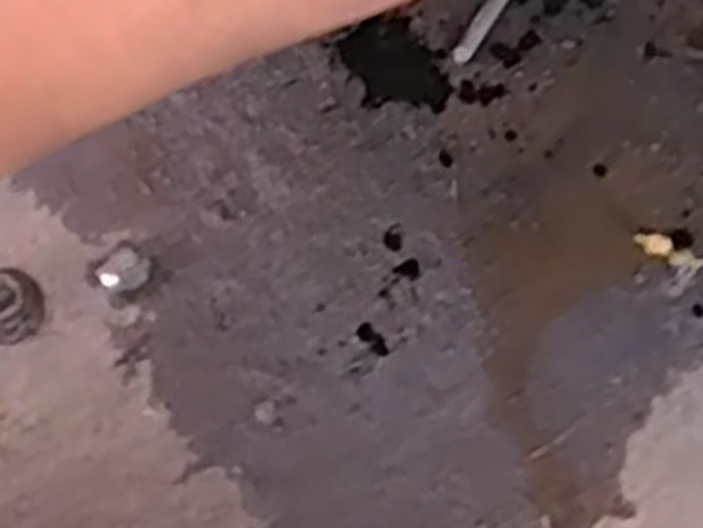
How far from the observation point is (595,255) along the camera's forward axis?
2.310ft

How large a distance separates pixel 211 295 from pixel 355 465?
0.119 meters

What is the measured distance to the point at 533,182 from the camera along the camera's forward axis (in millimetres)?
718

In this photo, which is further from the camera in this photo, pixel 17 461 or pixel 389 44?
pixel 389 44

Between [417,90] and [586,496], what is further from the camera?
[417,90]

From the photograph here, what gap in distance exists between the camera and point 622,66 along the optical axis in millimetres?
746

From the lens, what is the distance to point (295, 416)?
66.7cm

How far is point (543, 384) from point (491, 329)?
0.040m

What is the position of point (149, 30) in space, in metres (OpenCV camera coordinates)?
(-0.032, -0.037, 0.196)

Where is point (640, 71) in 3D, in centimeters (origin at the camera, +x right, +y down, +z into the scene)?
(16.8, -11.3, 74.4)

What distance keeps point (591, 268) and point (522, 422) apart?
95 millimetres

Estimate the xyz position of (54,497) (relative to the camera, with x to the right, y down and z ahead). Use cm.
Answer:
(-15.2, 12.0, 64.5)

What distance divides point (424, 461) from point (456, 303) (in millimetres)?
88

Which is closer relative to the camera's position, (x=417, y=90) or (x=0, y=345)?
(x=0, y=345)

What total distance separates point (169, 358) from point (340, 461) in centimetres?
10.6

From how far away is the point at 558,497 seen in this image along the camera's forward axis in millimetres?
661

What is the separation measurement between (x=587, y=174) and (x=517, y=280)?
0.078m

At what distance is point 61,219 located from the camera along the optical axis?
2.286 ft

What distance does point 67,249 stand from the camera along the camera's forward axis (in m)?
0.688

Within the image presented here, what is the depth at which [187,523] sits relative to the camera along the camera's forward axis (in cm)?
64.7

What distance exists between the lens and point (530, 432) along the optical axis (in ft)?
2.199
